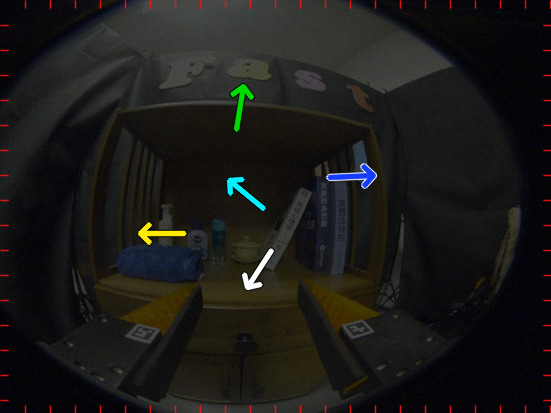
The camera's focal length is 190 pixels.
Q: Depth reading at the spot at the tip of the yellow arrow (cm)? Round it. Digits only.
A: 37
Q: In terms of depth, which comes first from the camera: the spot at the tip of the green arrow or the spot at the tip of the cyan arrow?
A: spot at the tip of the cyan arrow
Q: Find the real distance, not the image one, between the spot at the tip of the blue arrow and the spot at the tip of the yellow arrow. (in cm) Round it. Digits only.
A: 57
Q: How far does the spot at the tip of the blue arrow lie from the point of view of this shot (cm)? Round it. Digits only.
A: 36
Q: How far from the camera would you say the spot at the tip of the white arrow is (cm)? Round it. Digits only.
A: 32
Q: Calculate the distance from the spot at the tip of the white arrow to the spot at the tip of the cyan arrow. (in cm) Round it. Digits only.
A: 42
